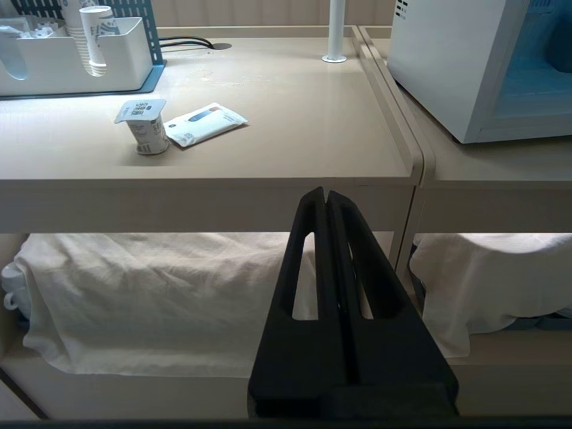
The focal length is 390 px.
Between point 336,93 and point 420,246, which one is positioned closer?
point 336,93

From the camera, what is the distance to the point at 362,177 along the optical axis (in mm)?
511

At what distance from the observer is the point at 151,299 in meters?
0.84

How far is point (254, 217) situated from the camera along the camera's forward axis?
1.816ft

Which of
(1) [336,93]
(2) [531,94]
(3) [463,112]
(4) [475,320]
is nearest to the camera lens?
(3) [463,112]

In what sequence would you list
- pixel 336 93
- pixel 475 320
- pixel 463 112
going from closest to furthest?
pixel 463 112
pixel 336 93
pixel 475 320

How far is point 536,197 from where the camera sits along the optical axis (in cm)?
52.3

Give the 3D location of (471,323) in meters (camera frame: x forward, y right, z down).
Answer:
(0.843, 0.409, 0.240)

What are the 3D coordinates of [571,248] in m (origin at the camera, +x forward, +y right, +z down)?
(0.768, 0.576, 0.069)

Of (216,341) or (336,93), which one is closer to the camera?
(336,93)

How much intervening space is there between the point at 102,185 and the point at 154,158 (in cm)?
7.9

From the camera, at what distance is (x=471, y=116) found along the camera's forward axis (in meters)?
0.52

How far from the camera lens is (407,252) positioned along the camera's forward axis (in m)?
0.61

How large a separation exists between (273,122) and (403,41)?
29.6 cm

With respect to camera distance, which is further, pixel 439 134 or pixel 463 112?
pixel 439 134

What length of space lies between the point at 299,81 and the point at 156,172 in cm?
38.8

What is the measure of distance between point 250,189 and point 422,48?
0.38 m

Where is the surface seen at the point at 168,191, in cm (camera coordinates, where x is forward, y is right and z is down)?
(52.7, -15.9, -3.1)

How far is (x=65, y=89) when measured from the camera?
2.421ft

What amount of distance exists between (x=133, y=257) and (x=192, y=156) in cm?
39.1

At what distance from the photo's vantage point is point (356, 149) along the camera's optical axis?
567mm

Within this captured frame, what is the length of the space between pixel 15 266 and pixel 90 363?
26.2 centimetres

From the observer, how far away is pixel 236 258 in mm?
822
